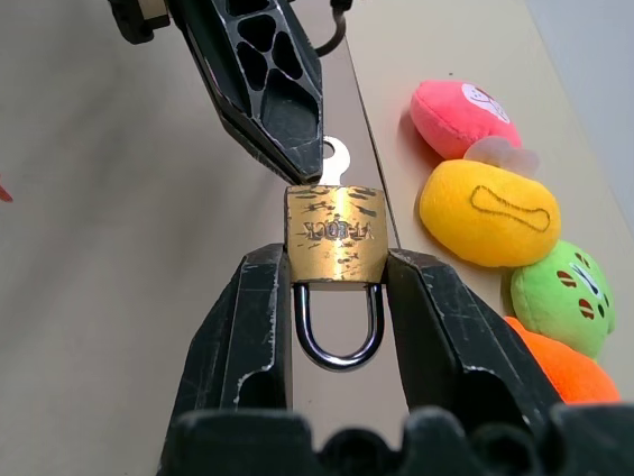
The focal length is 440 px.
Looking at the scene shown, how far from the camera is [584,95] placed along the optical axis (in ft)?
1.947

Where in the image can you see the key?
(334, 164)

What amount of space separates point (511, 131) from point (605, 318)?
14.9cm

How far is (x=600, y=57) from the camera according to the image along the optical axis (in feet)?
1.921

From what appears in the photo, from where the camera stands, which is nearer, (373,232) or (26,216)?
(373,232)

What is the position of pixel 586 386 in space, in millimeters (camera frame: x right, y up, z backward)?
(156, -87, -260)

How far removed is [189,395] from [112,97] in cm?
19.5

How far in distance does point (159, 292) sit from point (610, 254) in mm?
494

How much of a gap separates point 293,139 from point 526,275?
0.840 ft

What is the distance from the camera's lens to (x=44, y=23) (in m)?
0.208

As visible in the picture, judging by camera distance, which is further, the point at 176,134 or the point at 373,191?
the point at 176,134

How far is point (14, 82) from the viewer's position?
0.618ft

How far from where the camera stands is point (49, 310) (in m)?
0.163

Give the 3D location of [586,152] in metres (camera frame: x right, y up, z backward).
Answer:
(0.347, 0.111, -0.578)

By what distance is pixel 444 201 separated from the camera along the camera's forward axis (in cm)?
29.8

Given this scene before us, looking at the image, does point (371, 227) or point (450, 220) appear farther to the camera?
point (450, 220)

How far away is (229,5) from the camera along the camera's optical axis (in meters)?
0.124

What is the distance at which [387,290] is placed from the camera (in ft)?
0.366

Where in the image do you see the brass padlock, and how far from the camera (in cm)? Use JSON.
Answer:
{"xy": [338, 249], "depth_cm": 11.1}
